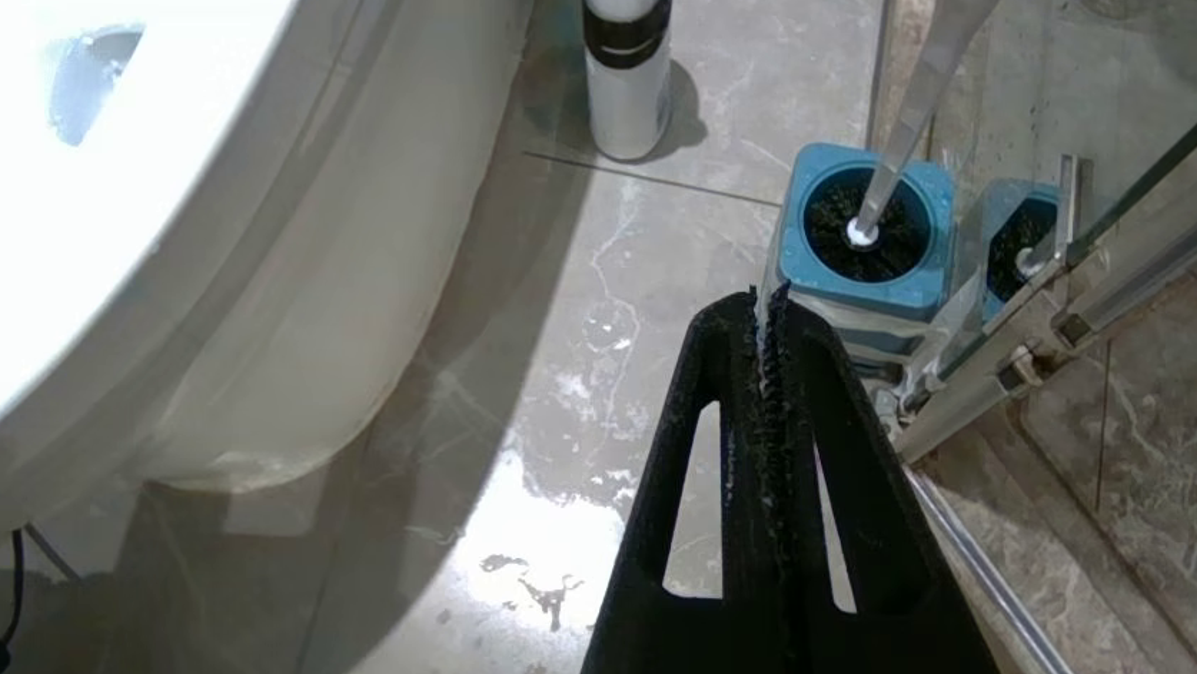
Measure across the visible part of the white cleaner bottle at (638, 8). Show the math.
Actual span ≈ 5.9 cm
Edge pixels: (582, 8), (672, 8)
Span in the image = 672 - 582 = 90 px
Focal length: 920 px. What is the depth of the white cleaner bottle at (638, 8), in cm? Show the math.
Depth = focal length × actual span / span in the image = 920 × 5.9 / 90 = 60.3 cm
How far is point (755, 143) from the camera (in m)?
0.773
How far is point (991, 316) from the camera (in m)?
0.455
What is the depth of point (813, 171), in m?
0.569
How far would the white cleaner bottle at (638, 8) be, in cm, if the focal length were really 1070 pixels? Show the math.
Depth = focal length × actual span / span in the image = 1070 × 5.9 / 90 = 70.1 cm
